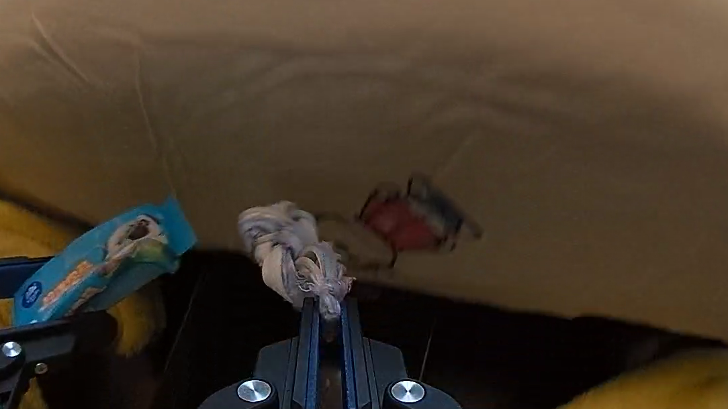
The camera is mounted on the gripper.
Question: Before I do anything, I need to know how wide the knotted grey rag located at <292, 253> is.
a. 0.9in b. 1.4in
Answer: a.

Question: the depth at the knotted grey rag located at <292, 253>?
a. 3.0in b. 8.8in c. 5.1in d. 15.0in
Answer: c.

